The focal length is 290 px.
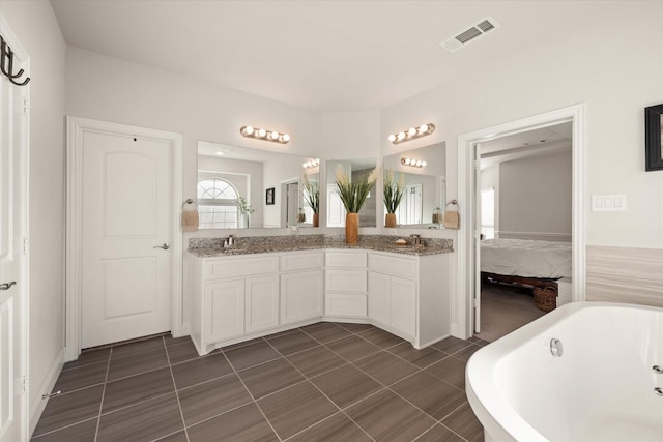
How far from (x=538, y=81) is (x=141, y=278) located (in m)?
3.90

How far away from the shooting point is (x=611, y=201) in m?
1.92

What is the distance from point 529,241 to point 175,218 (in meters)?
5.37

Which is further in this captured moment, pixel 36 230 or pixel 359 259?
pixel 359 259

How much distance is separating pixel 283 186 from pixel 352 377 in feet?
7.33

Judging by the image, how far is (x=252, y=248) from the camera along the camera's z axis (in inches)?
112

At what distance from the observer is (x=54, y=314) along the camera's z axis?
211 centimetres

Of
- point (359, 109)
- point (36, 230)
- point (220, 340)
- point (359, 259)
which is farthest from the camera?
point (359, 109)

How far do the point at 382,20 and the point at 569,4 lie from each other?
1231 mm

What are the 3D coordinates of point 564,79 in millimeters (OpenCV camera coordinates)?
(1760, -1074, 2160)

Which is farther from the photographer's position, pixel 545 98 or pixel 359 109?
pixel 359 109

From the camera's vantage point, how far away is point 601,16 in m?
1.99

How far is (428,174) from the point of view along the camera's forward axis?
326cm

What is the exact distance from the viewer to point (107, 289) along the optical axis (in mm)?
2586

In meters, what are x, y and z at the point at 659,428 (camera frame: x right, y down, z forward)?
(1.59, 1.01, 1.39)

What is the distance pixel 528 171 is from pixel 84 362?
303 inches

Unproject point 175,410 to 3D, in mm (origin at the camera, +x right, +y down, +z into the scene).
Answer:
(-959, 1166, 1757)

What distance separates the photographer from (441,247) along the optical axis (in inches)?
119

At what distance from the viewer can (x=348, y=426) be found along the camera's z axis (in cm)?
161

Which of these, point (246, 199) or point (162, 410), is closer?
point (162, 410)

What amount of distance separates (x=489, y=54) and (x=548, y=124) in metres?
0.80

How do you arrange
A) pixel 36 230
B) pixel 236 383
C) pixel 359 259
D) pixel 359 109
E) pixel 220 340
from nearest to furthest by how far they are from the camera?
pixel 36 230, pixel 236 383, pixel 220 340, pixel 359 259, pixel 359 109

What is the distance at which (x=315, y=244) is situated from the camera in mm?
3529
